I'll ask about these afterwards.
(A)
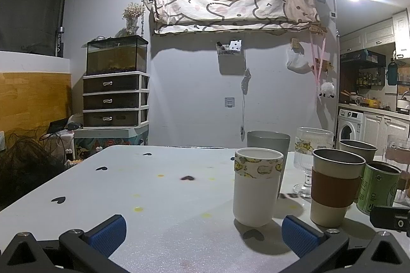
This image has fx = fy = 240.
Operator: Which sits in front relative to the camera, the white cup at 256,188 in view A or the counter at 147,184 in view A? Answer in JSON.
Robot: {"result": "white cup"}
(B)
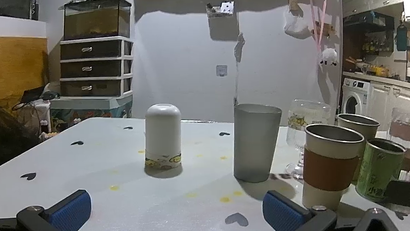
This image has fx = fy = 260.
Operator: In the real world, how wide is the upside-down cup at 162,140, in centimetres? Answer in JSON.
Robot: {"result_cm": 6.1}
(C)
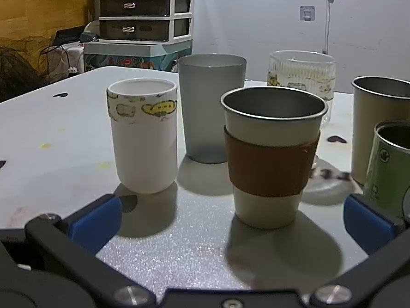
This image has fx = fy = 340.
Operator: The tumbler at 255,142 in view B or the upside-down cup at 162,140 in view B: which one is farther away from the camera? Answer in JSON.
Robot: {"result": "upside-down cup"}
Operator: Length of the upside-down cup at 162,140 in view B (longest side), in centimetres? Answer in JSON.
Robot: {"result_cm": 11.2}
